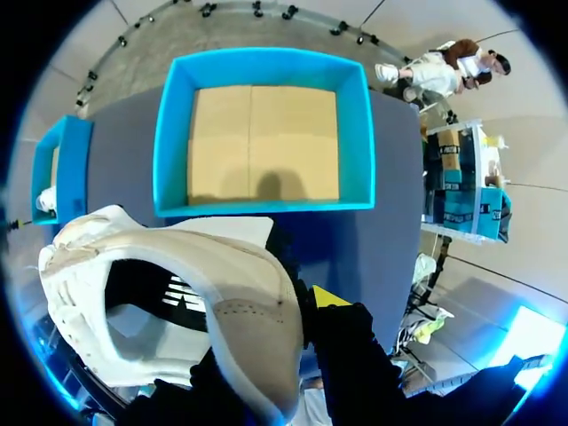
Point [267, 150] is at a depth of 15.3 in.
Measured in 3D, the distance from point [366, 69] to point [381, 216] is 60.2 in.
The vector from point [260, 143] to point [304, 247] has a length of 10.3 in.
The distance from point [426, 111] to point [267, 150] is 77.3 in.
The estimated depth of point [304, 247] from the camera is 17.5 in.
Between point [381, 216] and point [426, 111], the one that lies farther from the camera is point [426, 111].
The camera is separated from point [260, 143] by 15.1 in.
